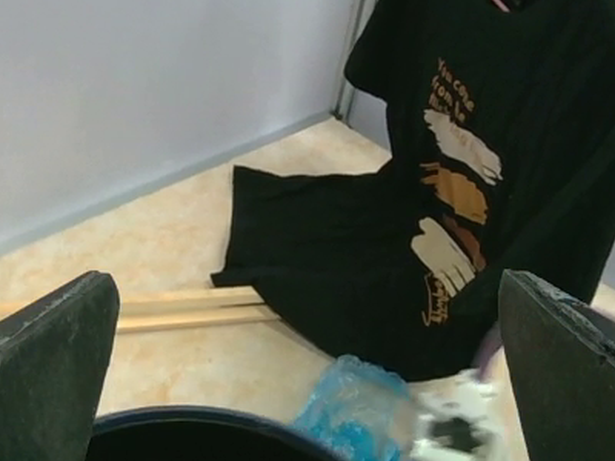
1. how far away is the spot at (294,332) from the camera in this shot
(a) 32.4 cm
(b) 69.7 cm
b
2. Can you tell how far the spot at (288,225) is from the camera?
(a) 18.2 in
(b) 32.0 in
b
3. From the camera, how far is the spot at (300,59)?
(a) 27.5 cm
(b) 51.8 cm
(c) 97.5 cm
c
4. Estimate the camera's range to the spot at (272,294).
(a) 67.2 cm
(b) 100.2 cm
a
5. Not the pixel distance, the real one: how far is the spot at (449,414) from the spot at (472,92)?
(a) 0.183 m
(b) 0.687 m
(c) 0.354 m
c
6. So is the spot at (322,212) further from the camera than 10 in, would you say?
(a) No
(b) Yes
b
